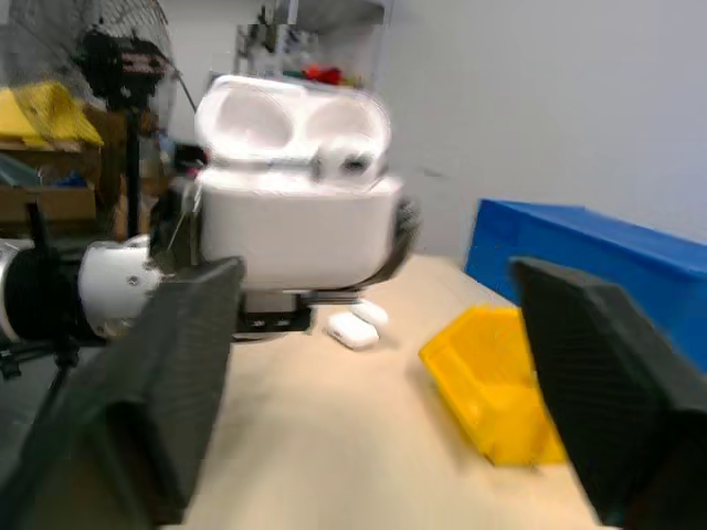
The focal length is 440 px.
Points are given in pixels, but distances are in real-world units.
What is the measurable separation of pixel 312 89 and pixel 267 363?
0.949 feet

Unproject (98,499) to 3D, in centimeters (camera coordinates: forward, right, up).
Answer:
(5.8, -3.3, -3.2)

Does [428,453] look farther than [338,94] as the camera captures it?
Yes

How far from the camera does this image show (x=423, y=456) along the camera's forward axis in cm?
30.7

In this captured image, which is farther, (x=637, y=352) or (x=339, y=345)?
(x=339, y=345)

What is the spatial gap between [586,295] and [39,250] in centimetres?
28.6

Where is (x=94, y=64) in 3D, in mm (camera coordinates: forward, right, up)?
(1058, -624, 492)

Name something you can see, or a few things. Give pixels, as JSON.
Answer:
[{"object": "earbud", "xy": [355, 161]}]

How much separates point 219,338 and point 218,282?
0.011 metres

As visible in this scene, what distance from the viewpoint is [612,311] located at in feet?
0.220

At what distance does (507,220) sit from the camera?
0.688 m

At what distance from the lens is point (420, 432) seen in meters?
0.330

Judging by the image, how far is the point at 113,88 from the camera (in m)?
1.090

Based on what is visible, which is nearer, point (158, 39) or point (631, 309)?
point (631, 309)

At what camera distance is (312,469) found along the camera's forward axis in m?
0.282

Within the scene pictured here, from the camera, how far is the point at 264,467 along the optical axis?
278 millimetres

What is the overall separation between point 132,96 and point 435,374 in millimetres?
1135

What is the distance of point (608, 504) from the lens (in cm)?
6.7
